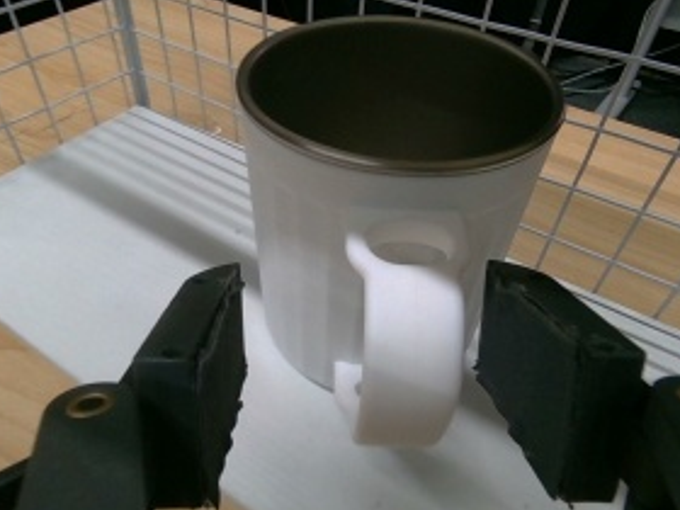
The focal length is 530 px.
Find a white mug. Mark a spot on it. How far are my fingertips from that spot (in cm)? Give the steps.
Where the fingertips would meet: at (361, 295), depth ≈ 11.2 cm
White mug: at (389, 217), depth ≈ 12.6 cm
Ahead = object depth - fingertip depth = 12.6 - 11.2 = 1.4 cm
Right of the fingertips ≈ 0.8 cm
Down from the fingertips ≈ -1.8 cm
Straight-line distance = √(ahead² + right² + down²) = √(1.4² + 0.8² + (-1.8)²) = 2.4 cm
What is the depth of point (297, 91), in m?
0.179
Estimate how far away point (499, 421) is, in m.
0.183
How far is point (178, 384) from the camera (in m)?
0.068
